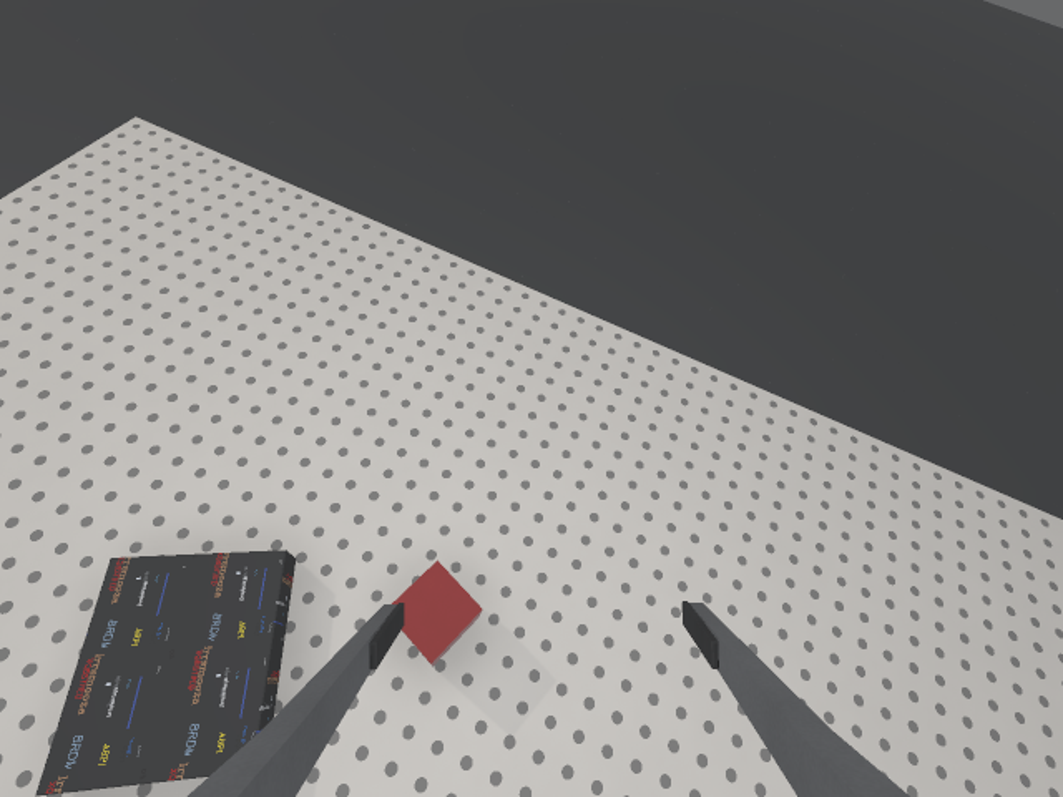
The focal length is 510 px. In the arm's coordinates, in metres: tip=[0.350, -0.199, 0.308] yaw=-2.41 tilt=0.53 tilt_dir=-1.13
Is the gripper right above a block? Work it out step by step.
Block: at (437, 611)
Going straight down, the gripper lands at: (485, 658)
Error right in the picture ≈ -0.035 m
Error up in the picture ≈ 0.025 m
Picture right, in the arm's axes = (cos(yaw), sin(yaw)) = (cos(-2.41), sin(-2.41)) = (-0.744, -0.668)
Picture up, in the arm's axes = (-sin(yaw), cos(yaw)) = (0.668, -0.744)
Move = error right * picture right + error up * picture up = -0.035 * (-0.744, -0.668) + 0.025 * (0.668, -0.744) = (0.043, 0.005) m
Target = tip + move = (0.350, -0.199) + (0.043, 0.005) = (0.393, -0.194) m
Distance to move = sqrt(0.043^2 + 0.005^2) = 0.043 m
Lined up (within 0.02 m)? 0.043 >= 0.02, so no
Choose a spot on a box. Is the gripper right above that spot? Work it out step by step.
Box: at (173, 669)
Going straight down, the gripper lands at: (485, 658)
Error right in the picture ≈ -0.194 m
Error up in the picture ≈ -0.009 m
Picture right, in the arm's axes = (cos(yaw), sin(yaw)) = (cos(-2.41), sin(-2.41)) = (-0.744, -0.668)
Picture up, in the arm's axes = (-sin(yaw), cos(yaw)) = (0.668, -0.744)
Move = error right * picture right + error up * picture up = -0.194 * (-0.744, -0.668) + (-0.009) * (0.668, -0.744) = (0.138, 0.136) m
Target = tip + move = (0.350, -0.199) + (0.138, 0.136) = (0.488, -0.063) m
Distance to move = sqrt(0.138^2 + 0.136^2) = 0.194 m
Lined up (within 0.02 m)? 0.194 >= 0.02, so no
